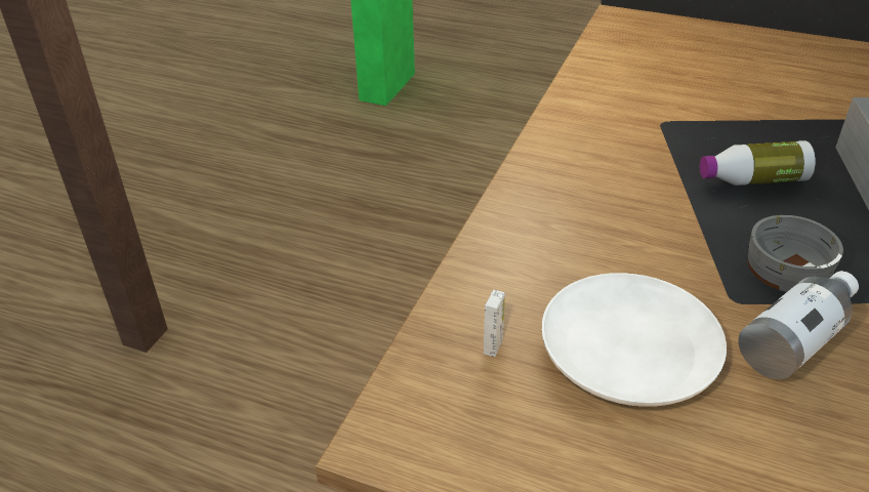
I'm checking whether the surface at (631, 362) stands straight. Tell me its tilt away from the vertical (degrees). Roughly 90 degrees
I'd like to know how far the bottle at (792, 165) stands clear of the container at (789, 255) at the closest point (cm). Roughly 10.5 cm
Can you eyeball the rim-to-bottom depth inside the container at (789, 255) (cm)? Roughly 3.4 cm
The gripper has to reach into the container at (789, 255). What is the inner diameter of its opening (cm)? Roughly 9.3 cm
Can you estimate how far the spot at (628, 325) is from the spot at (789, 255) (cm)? Roughly 24.2 cm
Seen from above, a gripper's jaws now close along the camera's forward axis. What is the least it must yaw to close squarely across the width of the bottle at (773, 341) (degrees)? Roughly 41 degrees
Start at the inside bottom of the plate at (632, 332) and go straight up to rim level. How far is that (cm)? Roughly 2.2 cm
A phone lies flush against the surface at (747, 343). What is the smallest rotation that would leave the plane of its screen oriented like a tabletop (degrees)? Roughly 90 degrees
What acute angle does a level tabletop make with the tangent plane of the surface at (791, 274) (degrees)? Roughly 86 degrees
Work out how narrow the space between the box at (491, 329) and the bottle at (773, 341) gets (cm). Roughly 24.6 cm
